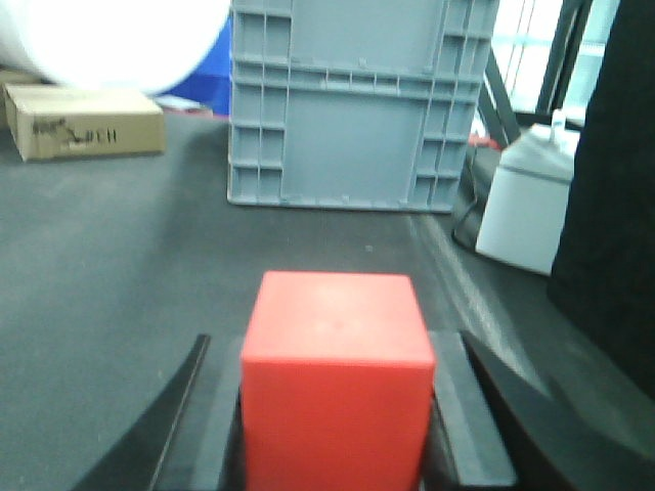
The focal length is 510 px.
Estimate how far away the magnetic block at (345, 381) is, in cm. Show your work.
Actual span ≈ 3.1 cm
Edge pixels: (243, 381), (432, 381)
Apparent span = 432 - 243 = 189 px
Depth = focal length × actual span / apparent span = 510 × 3.1 / 189 = 8.4 cm
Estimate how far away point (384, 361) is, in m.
0.082
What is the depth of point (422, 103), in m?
0.804
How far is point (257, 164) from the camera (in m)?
0.804
